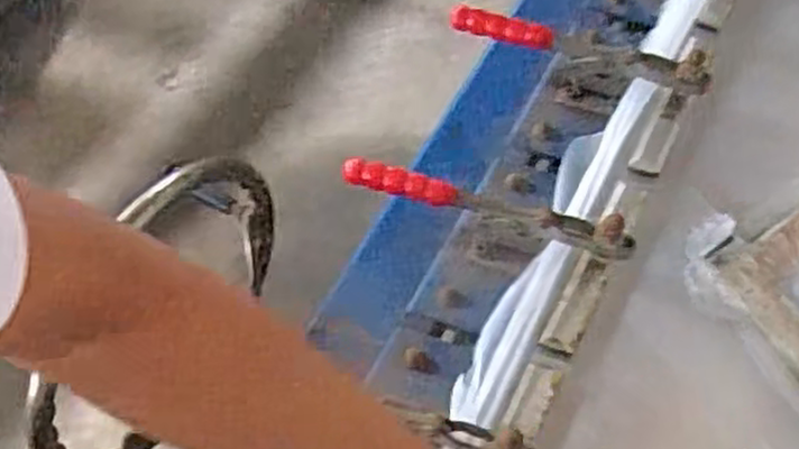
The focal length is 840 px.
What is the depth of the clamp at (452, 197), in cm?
61.0
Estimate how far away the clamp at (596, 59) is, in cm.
69.8
